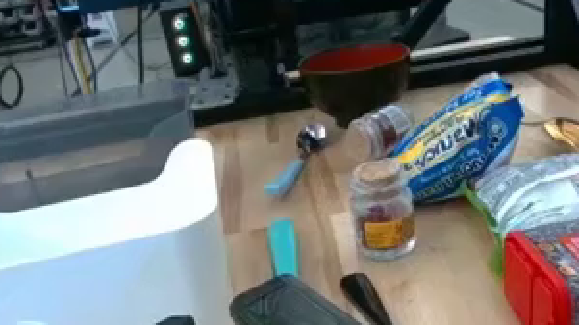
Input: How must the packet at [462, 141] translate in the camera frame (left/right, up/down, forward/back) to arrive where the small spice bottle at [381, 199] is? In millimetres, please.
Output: left 60mm / down 43mm / back 44mm
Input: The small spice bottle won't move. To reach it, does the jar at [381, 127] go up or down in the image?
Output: down
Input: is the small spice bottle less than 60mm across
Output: yes
